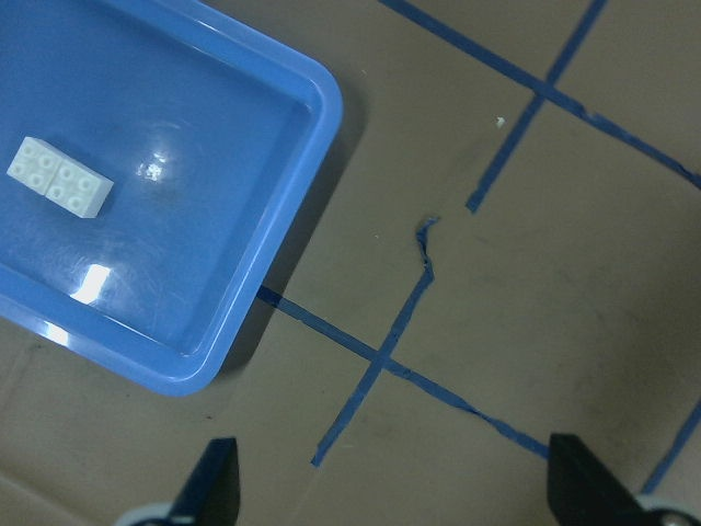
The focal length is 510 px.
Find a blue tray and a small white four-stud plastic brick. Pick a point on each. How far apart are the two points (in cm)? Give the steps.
Blue tray: at (208, 121), depth ≈ 38.4 cm
Small white four-stud plastic brick: at (39, 167), depth ≈ 37.1 cm
Difference across the image ≈ 12.7 cm
Depth difference = 38.4 − 37.1 = 1.3 cm
Straight-line distance = √(difference across the image² + depth difference²) = √(12.7² + 1.3²) = 12.8 cm
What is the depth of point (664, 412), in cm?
39.2
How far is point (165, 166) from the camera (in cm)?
38.8
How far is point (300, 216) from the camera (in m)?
0.388
